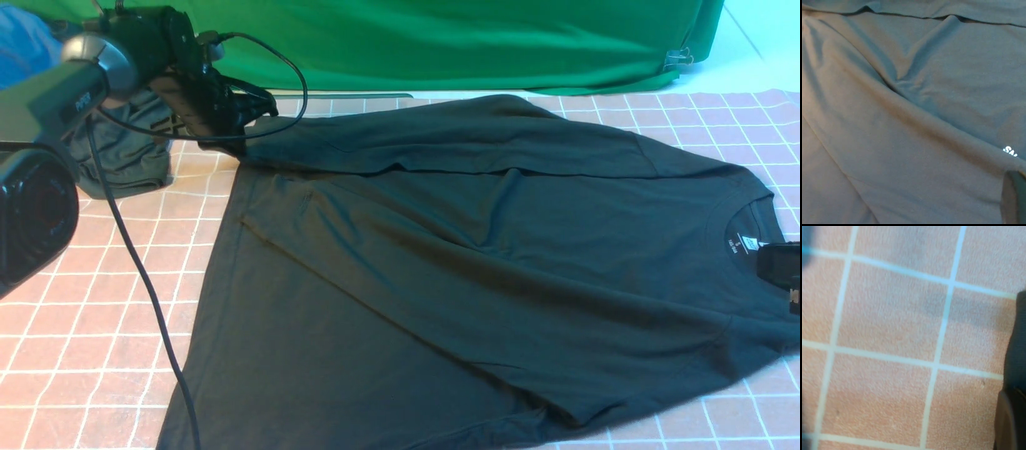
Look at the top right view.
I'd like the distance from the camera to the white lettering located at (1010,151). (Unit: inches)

13.0 in from the camera.

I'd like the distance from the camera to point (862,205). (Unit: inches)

13.5 in from the camera.

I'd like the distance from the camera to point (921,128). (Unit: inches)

14.6 in from the camera.

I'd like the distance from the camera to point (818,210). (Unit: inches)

13.9 in from the camera.

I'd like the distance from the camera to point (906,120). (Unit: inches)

15.1 in from the camera.

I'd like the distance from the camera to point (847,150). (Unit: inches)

15.2 in from the camera.

